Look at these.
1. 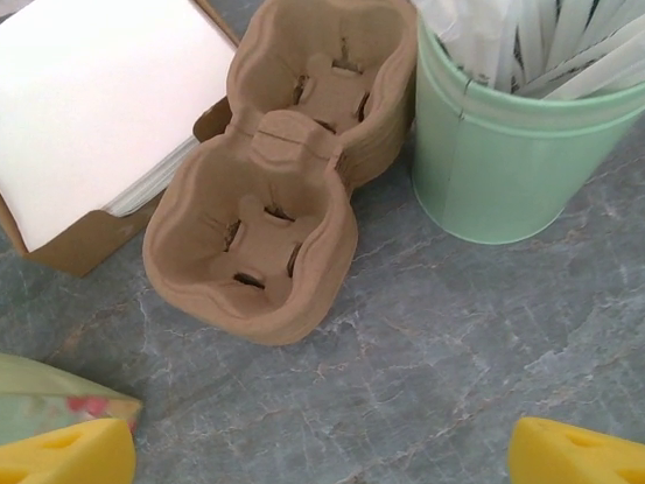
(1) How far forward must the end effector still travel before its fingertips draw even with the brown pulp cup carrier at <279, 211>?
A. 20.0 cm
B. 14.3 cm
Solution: A
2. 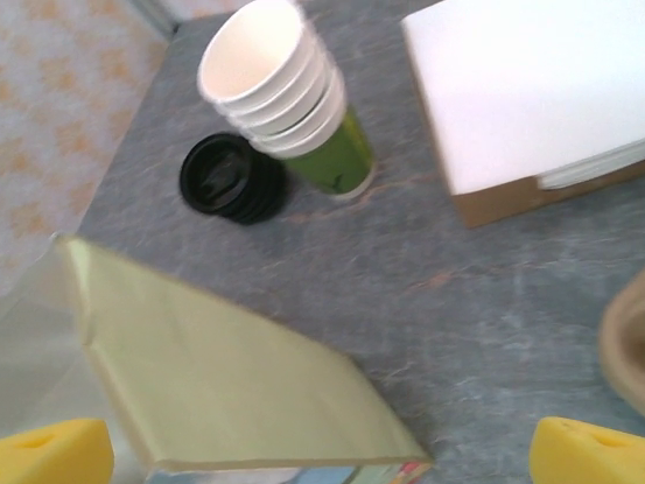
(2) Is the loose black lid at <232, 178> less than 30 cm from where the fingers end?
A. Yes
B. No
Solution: B
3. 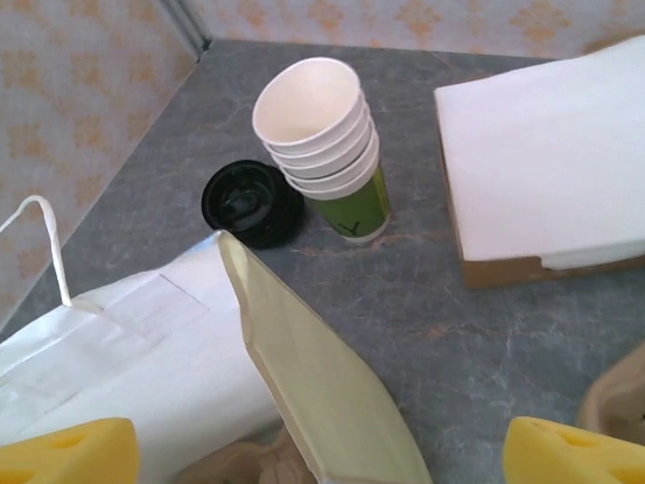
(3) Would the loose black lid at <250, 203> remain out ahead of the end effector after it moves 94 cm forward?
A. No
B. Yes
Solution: A
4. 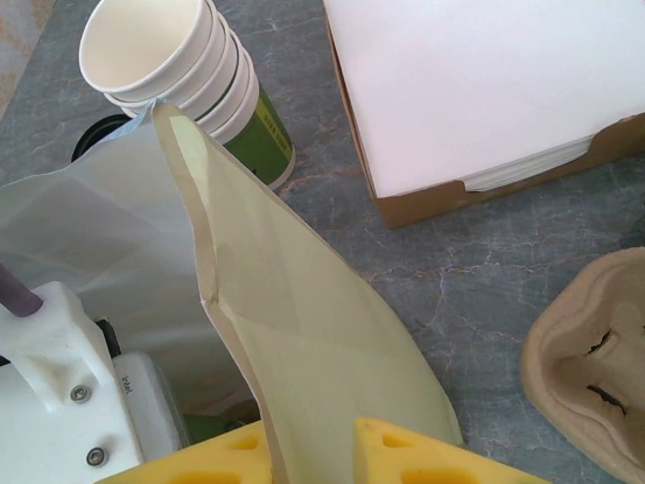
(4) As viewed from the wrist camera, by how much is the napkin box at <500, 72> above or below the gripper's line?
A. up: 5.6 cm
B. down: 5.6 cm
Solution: A
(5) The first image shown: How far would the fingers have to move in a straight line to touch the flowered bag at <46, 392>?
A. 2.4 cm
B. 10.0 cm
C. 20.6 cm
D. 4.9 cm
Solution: C
